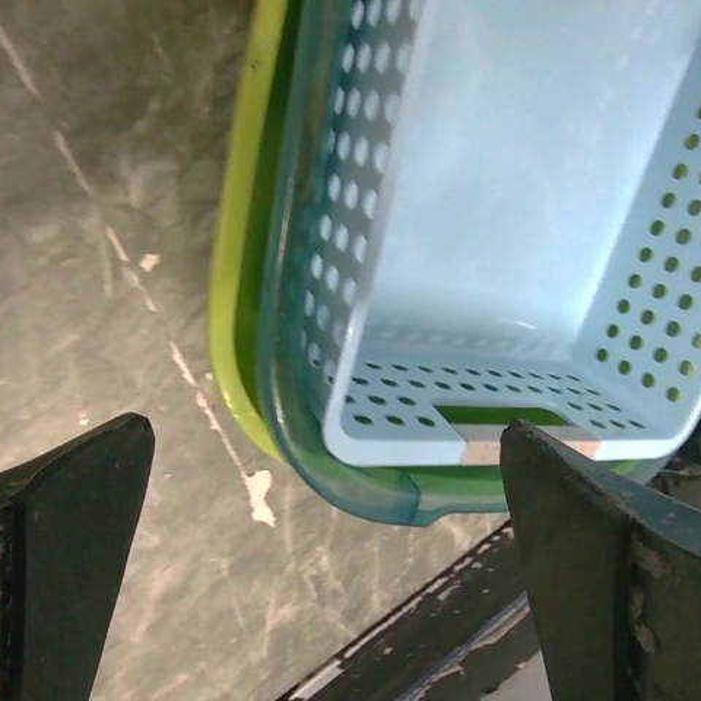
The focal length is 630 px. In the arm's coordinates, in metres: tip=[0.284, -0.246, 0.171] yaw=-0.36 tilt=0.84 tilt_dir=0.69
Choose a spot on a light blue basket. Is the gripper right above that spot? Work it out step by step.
Light blue basket: pixel (571, 164)
Where the gripper would land: (220, 365)
Gap right in the picture ≈ 0.193 m
Gap up in the picture ≈ 0.080 m
Picture right, in the arm's axes = (cos(yaw), sin(yaw)) = (cos(-0.36), sin(-0.36)) = (0.936, -0.352)
Picture up, in the arm's axes = (-sin(yaw), cos(yaw)) = (0.352, 0.936)
Move = gap right · picture right + gap up · picture up = 0.193 · (0.936, -0.352) + 0.080 · (0.352, 0.936) = (0.209, 0.007) m
Target = tip + move = (0.284, -0.246) + (0.209, 0.007) = (0.493, -0.239) m
Distance to move = √(0.209² + 0.007²) = 0.209 m
Lined up (within 0.02 m)? 0.209 ≥ 0.02, so no
